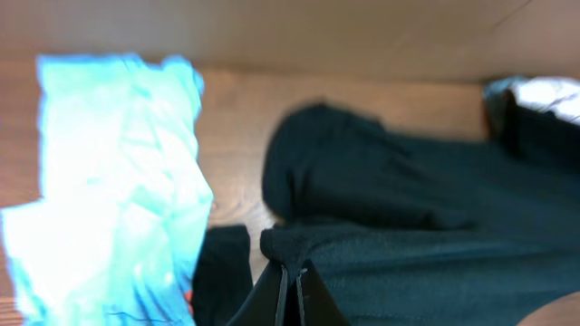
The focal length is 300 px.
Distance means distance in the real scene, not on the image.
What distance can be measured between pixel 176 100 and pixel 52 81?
0.194 m

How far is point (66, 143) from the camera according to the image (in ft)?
1.479

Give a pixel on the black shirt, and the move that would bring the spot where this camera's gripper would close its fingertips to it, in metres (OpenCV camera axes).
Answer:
(409, 208), offset (0.182, 0.035, 0.356)

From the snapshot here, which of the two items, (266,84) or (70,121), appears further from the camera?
(266,84)

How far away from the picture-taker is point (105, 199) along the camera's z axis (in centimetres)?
41.7

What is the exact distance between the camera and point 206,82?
1.781 ft

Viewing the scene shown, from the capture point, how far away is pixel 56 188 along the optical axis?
1.419ft

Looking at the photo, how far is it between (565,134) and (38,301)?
2.858ft

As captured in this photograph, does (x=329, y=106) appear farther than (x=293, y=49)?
Yes

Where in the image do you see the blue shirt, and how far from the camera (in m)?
(108,181), 0.428 m

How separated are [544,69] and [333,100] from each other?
45.5cm

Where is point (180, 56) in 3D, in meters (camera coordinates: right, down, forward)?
(-0.192, -0.186, 0.509)

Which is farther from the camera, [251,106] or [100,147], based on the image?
[251,106]

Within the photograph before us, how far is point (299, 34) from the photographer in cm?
45.9

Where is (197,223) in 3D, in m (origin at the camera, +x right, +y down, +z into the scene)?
(-0.145, 0.092, 0.454)

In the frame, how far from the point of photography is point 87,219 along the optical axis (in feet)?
1.352

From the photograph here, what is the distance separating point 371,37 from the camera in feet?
1.557

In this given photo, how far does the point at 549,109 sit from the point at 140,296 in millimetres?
761

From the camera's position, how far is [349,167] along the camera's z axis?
1.619 ft
